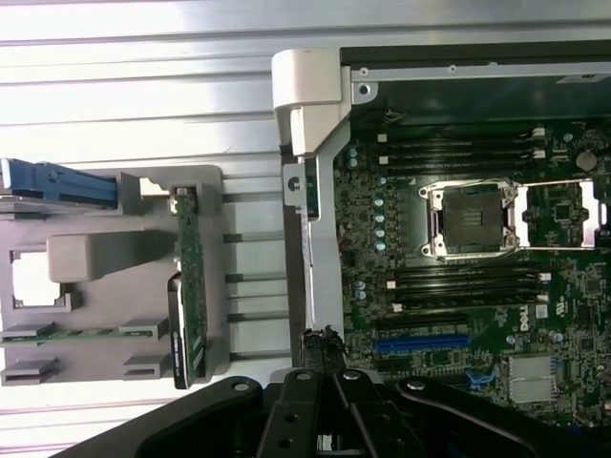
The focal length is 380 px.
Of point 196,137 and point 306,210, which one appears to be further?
point 196,137

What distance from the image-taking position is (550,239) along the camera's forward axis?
0.363 metres

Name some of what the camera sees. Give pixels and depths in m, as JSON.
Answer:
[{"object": "motherboard", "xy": [457, 285], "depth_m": 0.360}, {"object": "gpu", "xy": [191, 278], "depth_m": 0.308}]

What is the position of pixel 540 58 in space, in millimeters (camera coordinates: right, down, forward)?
(132, -98, 207)

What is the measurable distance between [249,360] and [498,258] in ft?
0.865

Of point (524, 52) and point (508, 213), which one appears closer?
point (524, 52)

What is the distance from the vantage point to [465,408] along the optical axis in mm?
91

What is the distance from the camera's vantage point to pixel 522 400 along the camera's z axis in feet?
1.190

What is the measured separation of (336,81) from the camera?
203mm

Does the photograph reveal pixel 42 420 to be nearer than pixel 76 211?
No

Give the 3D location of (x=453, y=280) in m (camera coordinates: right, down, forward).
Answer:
(0.143, 0.045, 0.359)

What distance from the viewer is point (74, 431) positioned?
37.4 centimetres

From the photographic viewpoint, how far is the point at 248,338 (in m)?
0.377

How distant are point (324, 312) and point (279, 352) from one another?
0.624ft

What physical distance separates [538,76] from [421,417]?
0.676 feet

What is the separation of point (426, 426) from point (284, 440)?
0.041 metres

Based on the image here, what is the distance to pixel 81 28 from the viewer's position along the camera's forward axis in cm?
36.4

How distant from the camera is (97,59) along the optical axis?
365 millimetres
